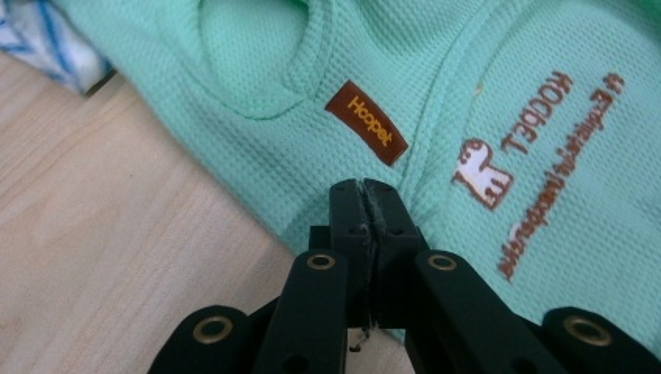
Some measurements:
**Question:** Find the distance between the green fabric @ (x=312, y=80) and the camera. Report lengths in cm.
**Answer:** Somewhere near 12.4 centimetres.

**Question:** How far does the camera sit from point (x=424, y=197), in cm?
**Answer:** Around 11.3 centimetres.

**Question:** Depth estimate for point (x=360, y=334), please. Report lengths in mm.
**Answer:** About 98 millimetres from the camera.

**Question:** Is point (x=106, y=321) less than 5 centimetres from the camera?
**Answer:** Nope

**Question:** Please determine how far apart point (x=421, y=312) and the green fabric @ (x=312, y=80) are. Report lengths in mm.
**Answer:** Best guess: 89 millimetres.

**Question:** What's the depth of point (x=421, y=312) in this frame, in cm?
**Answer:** Point (x=421, y=312) sits about 6.9 centimetres away.

